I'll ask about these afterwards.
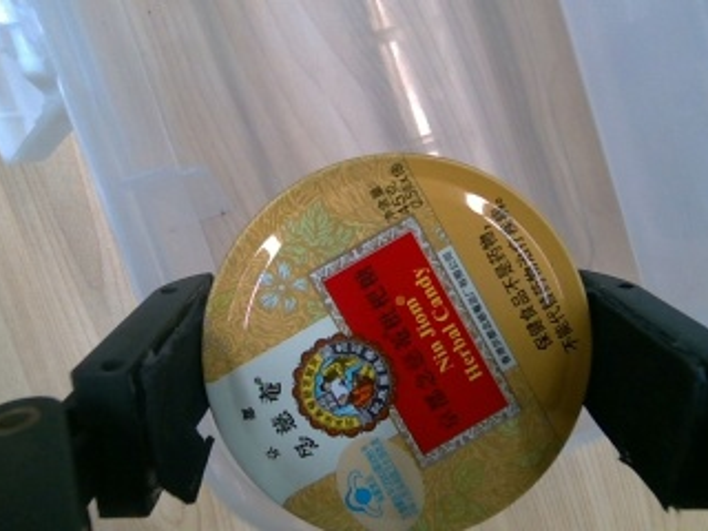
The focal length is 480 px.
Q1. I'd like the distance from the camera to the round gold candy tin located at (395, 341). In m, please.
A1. 0.081 m.

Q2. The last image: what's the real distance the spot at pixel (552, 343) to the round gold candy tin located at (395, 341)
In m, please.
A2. 0.027 m.

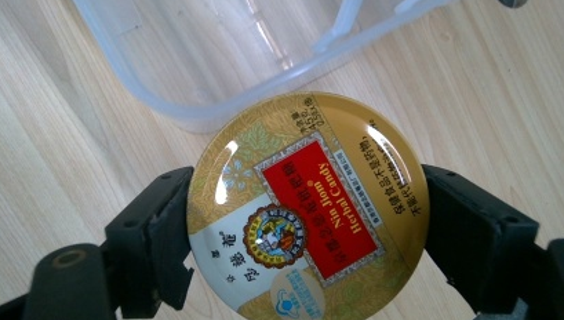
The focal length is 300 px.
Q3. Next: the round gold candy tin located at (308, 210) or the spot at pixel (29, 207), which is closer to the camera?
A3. The round gold candy tin located at (308, 210).

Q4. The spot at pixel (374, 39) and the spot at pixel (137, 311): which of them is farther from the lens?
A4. The spot at pixel (374, 39).

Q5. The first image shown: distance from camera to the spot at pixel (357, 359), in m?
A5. 0.081 m.

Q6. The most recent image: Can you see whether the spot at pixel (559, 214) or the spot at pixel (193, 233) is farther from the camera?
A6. The spot at pixel (559, 214).

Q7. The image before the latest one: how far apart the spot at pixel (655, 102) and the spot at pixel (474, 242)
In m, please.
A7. 0.224 m.

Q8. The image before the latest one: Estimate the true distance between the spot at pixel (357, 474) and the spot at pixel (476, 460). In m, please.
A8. 0.021 m.

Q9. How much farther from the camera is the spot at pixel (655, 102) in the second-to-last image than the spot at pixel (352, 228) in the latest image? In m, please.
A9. 0.161 m.

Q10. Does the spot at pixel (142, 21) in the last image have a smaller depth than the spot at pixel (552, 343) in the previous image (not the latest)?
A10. No.

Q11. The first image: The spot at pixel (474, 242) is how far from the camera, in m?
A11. 0.081 m.

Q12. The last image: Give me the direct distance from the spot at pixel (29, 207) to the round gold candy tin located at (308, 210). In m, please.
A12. 0.211 m.

